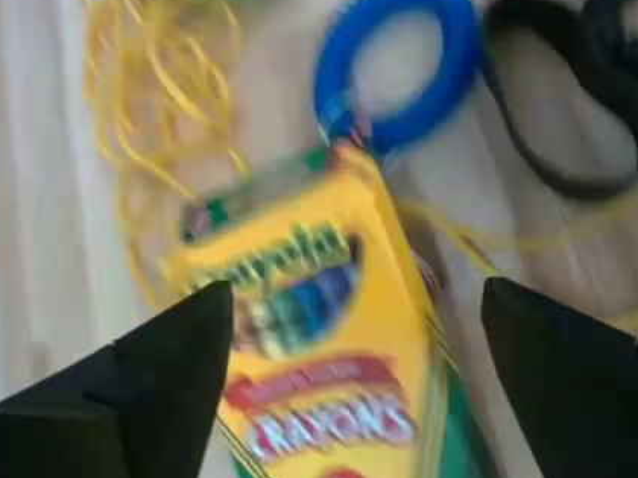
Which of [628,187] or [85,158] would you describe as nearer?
[628,187]

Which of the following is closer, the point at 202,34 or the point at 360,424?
the point at 360,424

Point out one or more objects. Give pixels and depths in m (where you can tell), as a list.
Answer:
- blue ring [400, 52]
- yellow-and-green crayon box [312, 355]: 0.147 m

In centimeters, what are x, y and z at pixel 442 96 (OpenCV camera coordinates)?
(3.6, -4.1, 14.2)

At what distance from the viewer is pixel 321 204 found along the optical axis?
0.461 ft

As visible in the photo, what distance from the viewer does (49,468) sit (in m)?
0.05

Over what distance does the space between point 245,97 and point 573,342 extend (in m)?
0.15

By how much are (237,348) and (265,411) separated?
2.1 cm

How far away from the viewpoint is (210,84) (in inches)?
7.48

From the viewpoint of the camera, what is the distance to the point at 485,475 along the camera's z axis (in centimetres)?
13.2

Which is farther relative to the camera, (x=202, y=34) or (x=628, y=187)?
(x=202, y=34)

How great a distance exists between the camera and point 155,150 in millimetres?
203

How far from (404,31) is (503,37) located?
0.03 metres

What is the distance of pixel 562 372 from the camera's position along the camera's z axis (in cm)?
7.8

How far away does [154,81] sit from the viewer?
0.20m

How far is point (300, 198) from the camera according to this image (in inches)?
5.65

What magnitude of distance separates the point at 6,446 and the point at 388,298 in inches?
4.13

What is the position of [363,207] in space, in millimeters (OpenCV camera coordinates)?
(12, -9, 136)
